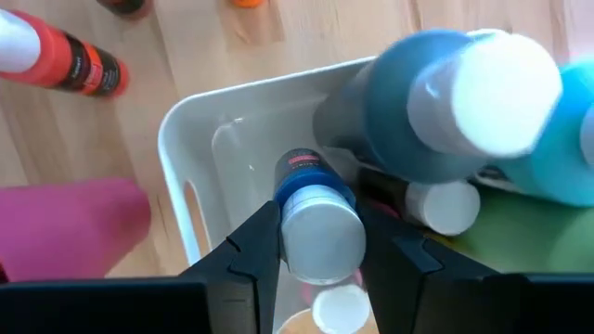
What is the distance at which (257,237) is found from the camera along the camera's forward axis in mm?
75

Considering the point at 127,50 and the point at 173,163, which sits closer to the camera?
the point at 173,163

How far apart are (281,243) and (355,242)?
0.022 m

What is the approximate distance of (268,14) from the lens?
0.728 ft

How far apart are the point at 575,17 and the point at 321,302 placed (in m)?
0.293

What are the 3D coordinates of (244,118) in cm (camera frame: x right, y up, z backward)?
(-3.8, 3.4, -22.4)

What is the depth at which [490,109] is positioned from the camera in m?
0.067

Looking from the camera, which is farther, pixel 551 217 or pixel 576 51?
pixel 576 51

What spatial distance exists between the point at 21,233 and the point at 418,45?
153mm

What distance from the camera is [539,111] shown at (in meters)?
0.068

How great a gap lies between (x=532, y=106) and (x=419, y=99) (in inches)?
0.96

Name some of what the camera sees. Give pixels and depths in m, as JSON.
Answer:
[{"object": "white tray", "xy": [186, 147], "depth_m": 0.171}, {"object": "white cap", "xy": [320, 223], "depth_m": 0.089}]

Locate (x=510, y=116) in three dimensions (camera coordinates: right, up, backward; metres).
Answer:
(0.049, 0.011, -0.068)

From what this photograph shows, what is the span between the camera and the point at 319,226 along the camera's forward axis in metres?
0.089

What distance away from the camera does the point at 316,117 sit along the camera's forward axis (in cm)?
20.8

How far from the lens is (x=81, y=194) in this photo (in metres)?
0.163

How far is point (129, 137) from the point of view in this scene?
22.3cm

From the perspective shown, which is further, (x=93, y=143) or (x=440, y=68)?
(x=93, y=143)
